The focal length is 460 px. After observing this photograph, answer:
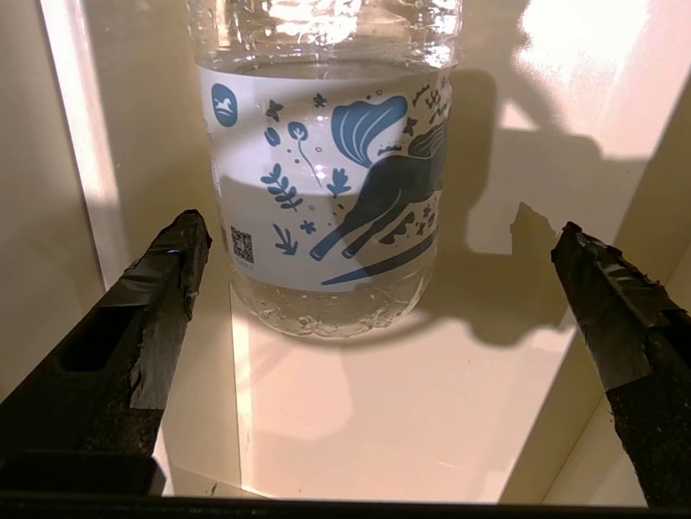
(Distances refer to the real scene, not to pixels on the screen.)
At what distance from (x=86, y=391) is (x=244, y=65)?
69mm

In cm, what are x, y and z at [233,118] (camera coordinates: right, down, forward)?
(-2.5, -3.1, 10.1)

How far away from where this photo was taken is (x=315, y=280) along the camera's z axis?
0.378 ft

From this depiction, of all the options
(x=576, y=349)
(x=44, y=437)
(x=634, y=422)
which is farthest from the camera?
(x=576, y=349)

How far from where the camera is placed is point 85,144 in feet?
0.397

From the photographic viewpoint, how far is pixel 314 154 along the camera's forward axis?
0.099 m

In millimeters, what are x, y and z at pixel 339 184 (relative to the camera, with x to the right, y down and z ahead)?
(-1, -16, 102)

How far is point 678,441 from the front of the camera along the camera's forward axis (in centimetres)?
7.5

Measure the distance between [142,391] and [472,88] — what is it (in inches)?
4.82

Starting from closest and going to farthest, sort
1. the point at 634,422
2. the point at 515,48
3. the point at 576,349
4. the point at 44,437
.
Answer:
the point at 44,437 → the point at 634,422 → the point at 515,48 → the point at 576,349

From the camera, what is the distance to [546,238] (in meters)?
0.164

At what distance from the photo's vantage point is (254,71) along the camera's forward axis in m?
0.095

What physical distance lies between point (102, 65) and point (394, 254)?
0.086 m

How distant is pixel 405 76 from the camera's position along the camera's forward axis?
95 millimetres

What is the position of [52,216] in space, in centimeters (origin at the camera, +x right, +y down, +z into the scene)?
(-7.9, -1.2, 12.3)

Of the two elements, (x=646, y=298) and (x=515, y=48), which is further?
(x=515, y=48)

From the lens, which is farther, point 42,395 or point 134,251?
point 134,251

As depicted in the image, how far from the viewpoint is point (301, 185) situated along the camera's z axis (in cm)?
10.3

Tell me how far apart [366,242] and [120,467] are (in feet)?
0.227

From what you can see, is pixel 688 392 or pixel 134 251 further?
pixel 134 251

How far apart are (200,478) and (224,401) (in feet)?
0.128

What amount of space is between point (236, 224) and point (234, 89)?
33 mm

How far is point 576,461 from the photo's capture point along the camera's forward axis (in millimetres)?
215
